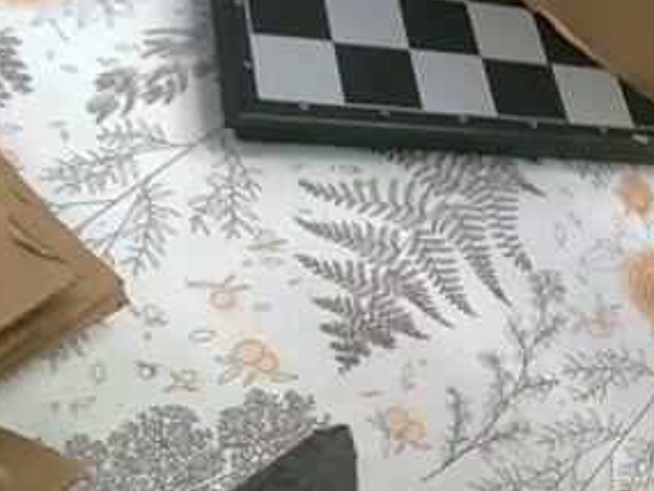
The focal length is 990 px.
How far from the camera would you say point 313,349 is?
0.383 metres

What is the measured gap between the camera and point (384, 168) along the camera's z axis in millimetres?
441

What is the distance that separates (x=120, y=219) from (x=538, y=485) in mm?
189

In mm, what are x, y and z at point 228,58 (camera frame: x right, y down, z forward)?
(-38, -76, 429)

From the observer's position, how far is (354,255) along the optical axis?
0.411m

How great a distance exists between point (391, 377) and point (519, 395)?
0.176ft

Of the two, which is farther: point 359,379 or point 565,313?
point 565,313

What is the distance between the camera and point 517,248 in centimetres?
43.3

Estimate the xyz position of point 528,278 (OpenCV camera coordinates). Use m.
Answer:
(0.089, 0.014, 0.425)

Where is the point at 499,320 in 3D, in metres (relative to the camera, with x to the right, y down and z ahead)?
(0.073, 0.031, 0.409)

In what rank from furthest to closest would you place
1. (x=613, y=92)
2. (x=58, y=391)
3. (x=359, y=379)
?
(x=613, y=92) → (x=359, y=379) → (x=58, y=391)

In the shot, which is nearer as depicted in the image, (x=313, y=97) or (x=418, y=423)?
(x=418, y=423)

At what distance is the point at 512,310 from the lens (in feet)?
1.358

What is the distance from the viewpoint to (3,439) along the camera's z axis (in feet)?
1.011

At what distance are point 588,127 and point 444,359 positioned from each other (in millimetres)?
143

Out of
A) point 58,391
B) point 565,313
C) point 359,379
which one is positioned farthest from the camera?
point 565,313

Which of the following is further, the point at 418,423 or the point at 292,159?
the point at 292,159

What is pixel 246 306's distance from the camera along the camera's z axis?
0.387 m

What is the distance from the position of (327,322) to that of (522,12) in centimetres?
20.1

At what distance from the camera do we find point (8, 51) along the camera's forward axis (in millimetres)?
431

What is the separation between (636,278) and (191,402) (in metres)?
0.209

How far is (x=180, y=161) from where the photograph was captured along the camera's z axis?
41.9 cm

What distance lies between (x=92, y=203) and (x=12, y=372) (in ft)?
0.251
